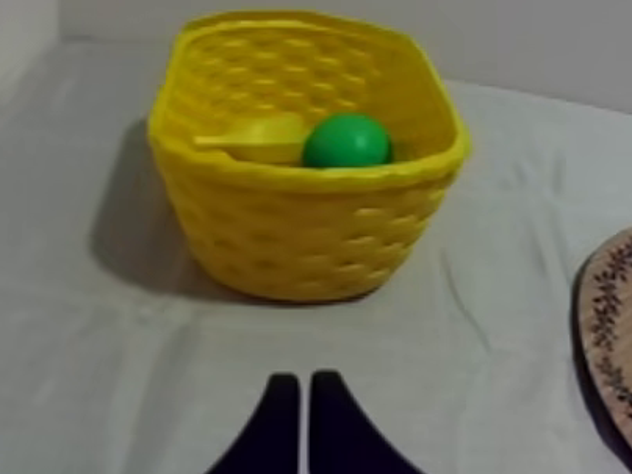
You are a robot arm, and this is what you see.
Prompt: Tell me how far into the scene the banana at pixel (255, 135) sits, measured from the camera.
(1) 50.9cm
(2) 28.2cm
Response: (1) 50.9cm

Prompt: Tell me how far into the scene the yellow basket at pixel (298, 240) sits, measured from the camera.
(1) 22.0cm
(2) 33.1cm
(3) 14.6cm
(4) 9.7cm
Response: (2) 33.1cm

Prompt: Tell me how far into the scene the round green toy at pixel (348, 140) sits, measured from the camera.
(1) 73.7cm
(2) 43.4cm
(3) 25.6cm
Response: (2) 43.4cm

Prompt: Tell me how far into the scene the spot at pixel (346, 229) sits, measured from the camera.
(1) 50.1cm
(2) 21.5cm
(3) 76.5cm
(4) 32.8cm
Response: (4) 32.8cm

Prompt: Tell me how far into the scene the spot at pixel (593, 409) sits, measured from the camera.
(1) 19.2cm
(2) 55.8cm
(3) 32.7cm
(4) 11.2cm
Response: (3) 32.7cm

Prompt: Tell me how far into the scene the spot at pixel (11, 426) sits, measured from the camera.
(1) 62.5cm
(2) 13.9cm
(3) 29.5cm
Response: (3) 29.5cm

